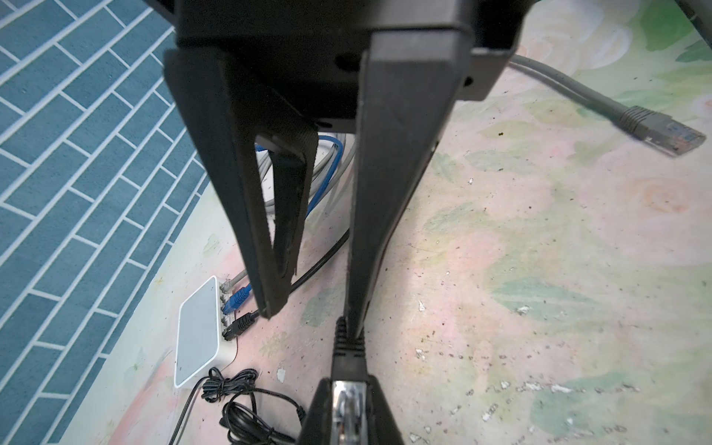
depth of the plug located at (636, 119)
1) 16.9cm
2) 27.3cm
3) 10.4cm
Answer: 1
Calculate the gripper-frame translation, excluding approach, that aligns the gripper with the plug located at (636, 119).
1) 19.8cm to the right, then 8.2cm down
2) 19.8cm to the right, then 8.2cm up
3) 19.8cm to the left, then 8.2cm down
4) 19.8cm to the left, then 8.2cm up
Answer: 2
